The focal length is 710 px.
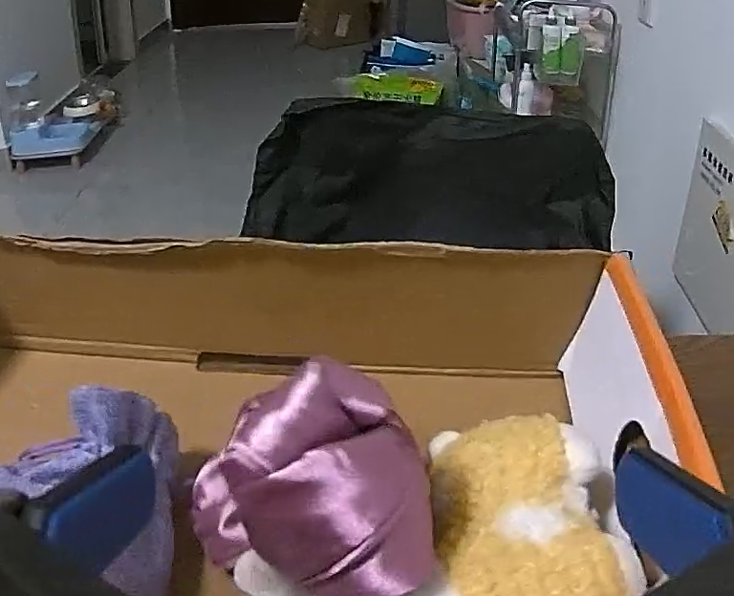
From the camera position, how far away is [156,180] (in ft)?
7.729

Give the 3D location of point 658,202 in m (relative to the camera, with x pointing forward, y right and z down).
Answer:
(1.398, 0.611, -0.200)

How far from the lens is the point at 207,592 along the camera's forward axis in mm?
235

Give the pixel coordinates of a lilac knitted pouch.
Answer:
[149,548]

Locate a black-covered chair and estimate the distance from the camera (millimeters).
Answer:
(435, 168), 968 millimeters

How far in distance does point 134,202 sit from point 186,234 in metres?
0.316

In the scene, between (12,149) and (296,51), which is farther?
(296,51)

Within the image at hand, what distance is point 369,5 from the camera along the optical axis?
3.706 m

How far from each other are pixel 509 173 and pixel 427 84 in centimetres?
152.5

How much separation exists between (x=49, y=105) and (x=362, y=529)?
3.020m

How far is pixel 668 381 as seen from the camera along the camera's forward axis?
0.729 ft

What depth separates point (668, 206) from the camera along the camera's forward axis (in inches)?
53.38

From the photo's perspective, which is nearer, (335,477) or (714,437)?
(335,477)

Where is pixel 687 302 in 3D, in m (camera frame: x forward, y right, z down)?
(1.249, 0.604, 0.010)

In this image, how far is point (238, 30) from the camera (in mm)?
4132

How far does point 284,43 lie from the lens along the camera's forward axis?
12.687ft

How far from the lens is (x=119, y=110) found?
9.650 feet

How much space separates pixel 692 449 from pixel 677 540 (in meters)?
0.101

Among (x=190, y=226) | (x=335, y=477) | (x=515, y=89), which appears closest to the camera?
(x=335, y=477)
